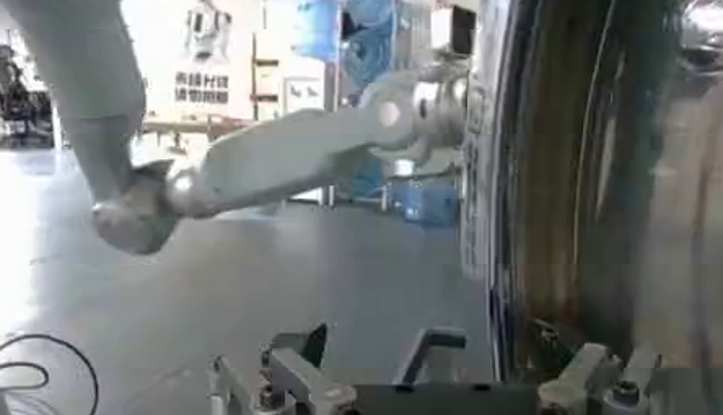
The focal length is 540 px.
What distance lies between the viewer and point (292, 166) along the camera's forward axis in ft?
1.798

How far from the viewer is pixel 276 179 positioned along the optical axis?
55.4 cm

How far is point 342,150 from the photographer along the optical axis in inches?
20.96

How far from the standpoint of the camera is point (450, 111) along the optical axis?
0.477 meters

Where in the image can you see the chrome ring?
(533, 144)
